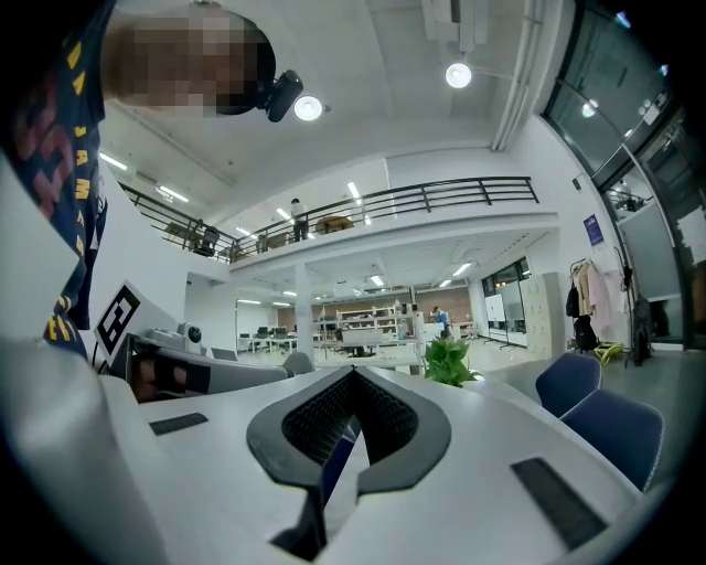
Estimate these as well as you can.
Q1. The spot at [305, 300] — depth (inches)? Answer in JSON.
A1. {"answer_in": 124.3}

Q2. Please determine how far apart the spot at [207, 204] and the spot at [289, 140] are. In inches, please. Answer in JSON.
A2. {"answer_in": 159.9}

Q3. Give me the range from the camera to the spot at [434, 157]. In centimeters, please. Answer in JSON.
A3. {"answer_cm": 320.4}

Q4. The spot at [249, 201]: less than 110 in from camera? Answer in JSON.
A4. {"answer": false}

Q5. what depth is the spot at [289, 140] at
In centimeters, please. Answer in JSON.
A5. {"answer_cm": 329.1}

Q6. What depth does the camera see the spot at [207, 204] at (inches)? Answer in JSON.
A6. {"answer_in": 182.2}

